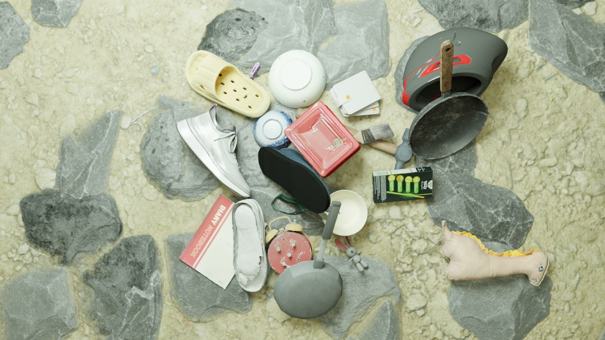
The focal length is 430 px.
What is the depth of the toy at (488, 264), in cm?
109.1
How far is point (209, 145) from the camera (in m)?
1.08
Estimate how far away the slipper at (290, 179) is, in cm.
107.3
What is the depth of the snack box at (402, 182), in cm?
110.9
